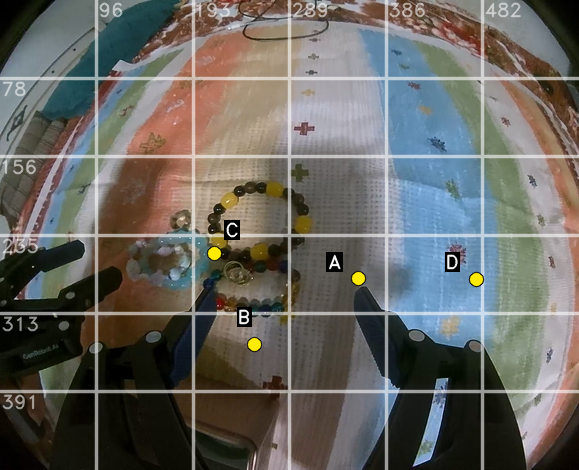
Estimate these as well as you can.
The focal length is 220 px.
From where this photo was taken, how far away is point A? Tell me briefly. The distance between the lens and point A is 14.9 cm.
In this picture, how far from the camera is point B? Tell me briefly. Point B appears at a camera distance of 14.8 cm.
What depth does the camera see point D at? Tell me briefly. The estimated depth of point D from the camera is 13.5 cm.
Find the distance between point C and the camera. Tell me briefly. The camera is separated from point C by 17.4 cm.
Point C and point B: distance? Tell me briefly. Point B lies at a distance from point C of about 7.8 cm.
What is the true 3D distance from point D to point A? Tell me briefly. The estimated distance from point A to point D is 10.9 cm.
